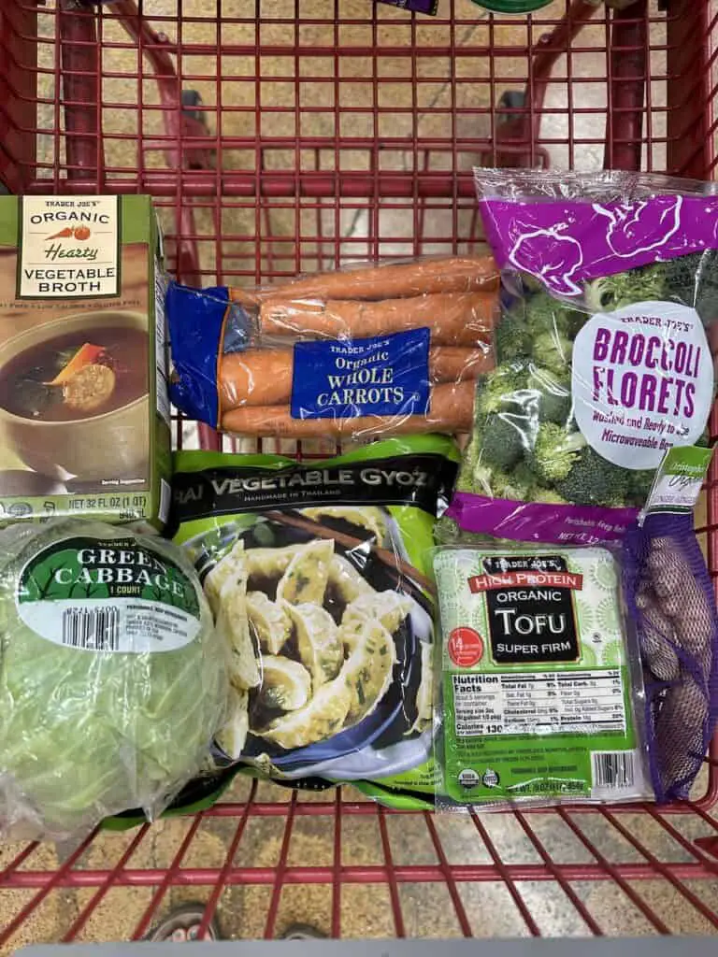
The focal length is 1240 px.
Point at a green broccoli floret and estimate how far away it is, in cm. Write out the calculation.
Location: (626, 288)
Endpoints: (586, 300), (665, 277)
Span in the image = sqrt((665 - 586)**2 + (300 - 277)**2) = 82 px
Real span ~ 4.5 cm
Depth = focal length * real span / span in the image = 1240 * 4.5 / 82 = 68.0 cm
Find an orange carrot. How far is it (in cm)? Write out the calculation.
Location: (279, 374)
Endpoints: (220, 382), (491, 361)
Span in the image = sqrt((491 - 220)**2 + (382 - 361)**2) = 272 px
Real span ~ 16.1 cm
Depth = focal length * real span / span in the image = 1240 * 16.1 / 272 = 73.4 cm
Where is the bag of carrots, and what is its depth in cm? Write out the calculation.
Location: (336, 350)
Endpoints: (175, 367), (491, 335)
Span in the image = sqrt((491 - 175)**2 + (367 - 335)**2) = 318 px
Real span ~ 18.9 cm
Depth = focal length * real span / span in the image = 1240 * 18.9 / 318 = 73.7 cm
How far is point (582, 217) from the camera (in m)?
0.686
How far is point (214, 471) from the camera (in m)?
0.739
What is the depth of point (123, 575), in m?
0.632
